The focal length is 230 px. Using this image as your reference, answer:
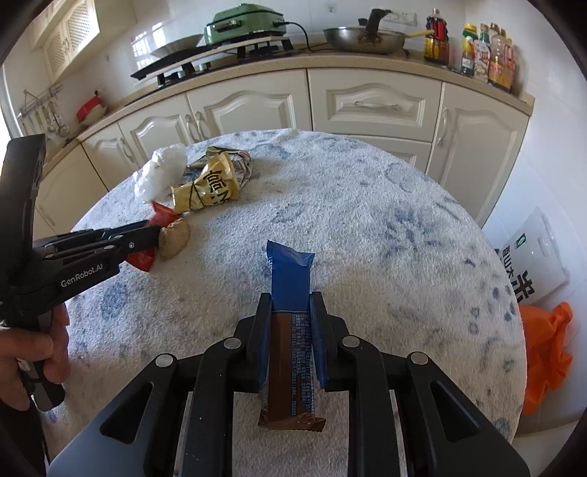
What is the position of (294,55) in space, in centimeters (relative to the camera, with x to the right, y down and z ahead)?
(1.8, -54.0, 50.0)

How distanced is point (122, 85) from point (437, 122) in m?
1.806

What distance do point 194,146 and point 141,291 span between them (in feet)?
0.838

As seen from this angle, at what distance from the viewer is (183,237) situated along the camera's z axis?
0.180 m

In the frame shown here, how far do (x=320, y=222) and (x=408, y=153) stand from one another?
0.639 meters

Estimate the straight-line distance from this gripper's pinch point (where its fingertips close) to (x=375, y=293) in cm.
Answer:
5.4

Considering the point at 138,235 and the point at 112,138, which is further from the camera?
the point at 112,138

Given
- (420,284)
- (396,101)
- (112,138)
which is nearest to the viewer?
(420,284)

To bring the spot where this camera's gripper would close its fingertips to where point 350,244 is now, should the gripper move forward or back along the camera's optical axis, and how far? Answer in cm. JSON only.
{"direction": "forward", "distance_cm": 3.0}

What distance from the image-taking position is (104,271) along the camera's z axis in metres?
0.117

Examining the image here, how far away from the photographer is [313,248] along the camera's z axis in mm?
161

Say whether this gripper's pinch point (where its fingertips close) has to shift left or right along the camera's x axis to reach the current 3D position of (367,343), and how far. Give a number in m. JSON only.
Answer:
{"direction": "right", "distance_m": 0.029}

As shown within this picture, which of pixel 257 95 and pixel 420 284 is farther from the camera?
pixel 257 95

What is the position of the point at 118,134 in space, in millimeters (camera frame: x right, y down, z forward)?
(-745, -466, 706)

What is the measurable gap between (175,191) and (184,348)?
0.481 ft

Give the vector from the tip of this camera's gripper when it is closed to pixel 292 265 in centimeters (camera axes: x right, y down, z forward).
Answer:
(0.2, -2.2, 0.2)

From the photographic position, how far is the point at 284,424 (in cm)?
7.6

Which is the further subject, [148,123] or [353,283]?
[148,123]

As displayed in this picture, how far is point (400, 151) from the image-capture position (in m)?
0.626

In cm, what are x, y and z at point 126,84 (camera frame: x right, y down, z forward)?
(-110.0, -106.2, 96.1)

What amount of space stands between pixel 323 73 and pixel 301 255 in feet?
1.918

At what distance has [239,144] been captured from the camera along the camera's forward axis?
0.291 m

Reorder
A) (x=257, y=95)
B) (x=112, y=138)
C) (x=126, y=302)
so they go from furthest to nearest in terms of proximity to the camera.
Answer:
(x=112, y=138), (x=257, y=95), (x=126, y=302)

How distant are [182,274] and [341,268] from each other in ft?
0.389

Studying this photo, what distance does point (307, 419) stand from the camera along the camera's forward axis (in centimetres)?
7.7

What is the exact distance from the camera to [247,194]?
0.700 ft

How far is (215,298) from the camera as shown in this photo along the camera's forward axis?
14.6 cm
